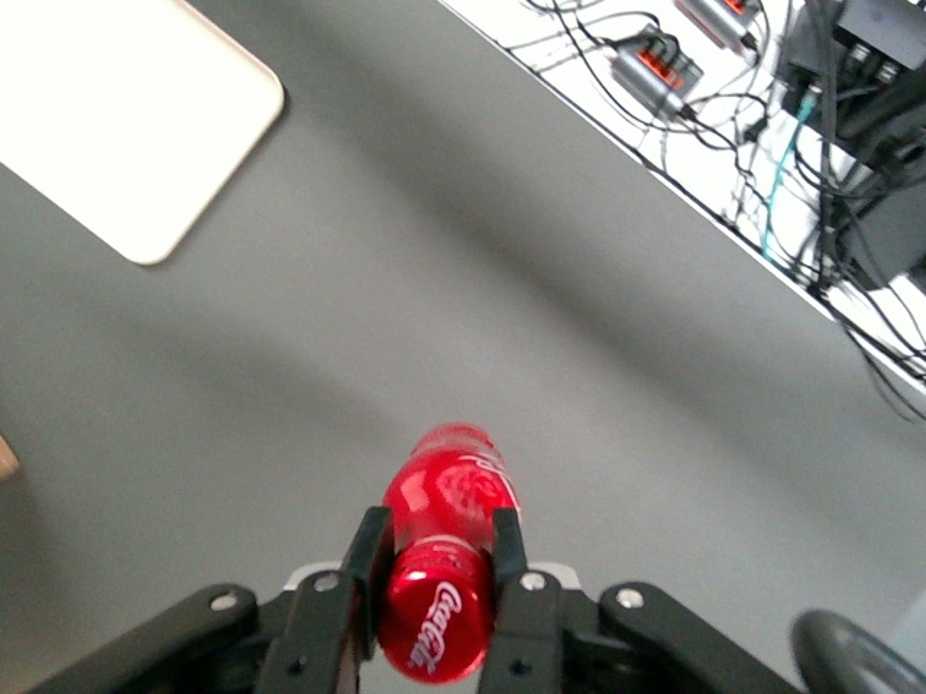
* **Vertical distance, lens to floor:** 64.8 centimetres
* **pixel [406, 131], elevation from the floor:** 0.0 centimetres
